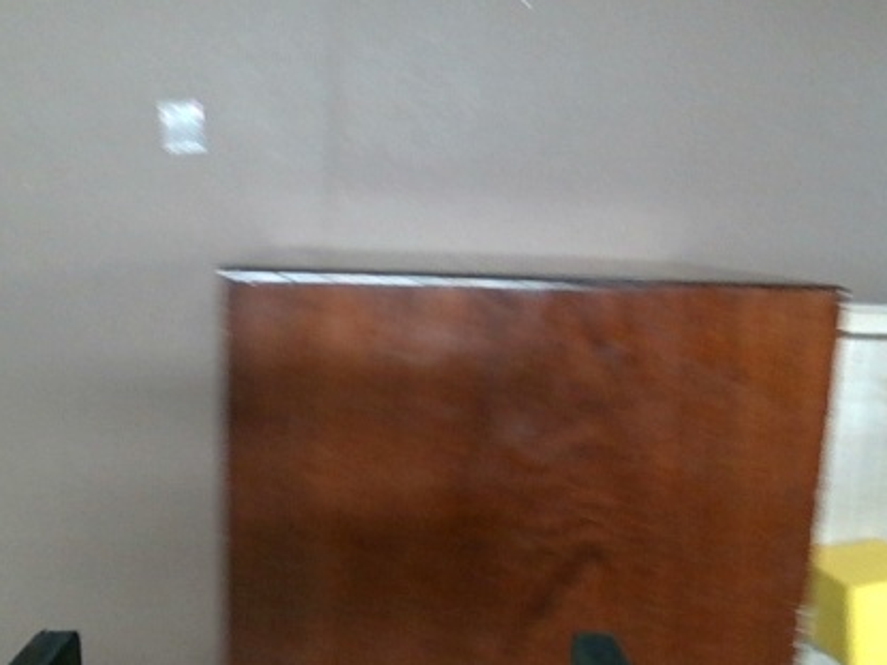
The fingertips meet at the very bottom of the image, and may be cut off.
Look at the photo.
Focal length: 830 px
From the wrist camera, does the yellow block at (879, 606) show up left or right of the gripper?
The yellow block at (879, 606)? right.
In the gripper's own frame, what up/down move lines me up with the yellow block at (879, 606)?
It's 8.5 centimetres down.
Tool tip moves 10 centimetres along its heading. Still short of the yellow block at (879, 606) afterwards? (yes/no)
Yes
